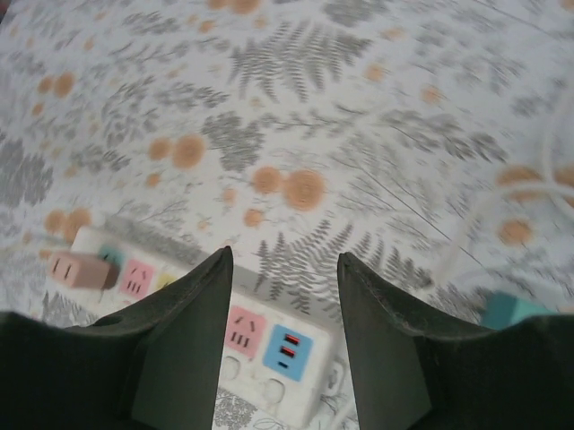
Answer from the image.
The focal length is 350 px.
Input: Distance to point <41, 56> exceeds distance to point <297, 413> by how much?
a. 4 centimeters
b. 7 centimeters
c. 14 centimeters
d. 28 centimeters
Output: d. 28 centimeters
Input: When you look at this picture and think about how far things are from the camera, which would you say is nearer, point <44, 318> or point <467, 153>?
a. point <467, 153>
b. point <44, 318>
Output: a. point <467, 153>
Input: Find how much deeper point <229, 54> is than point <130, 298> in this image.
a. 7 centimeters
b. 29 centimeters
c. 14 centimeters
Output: a. 7 centimeters
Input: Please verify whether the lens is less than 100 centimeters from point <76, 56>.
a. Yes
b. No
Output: a. Yes
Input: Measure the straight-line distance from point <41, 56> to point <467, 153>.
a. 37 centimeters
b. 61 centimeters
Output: b. 61 centimeters
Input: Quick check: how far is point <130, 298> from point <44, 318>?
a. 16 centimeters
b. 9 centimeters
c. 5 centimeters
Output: a. 16 centimeters
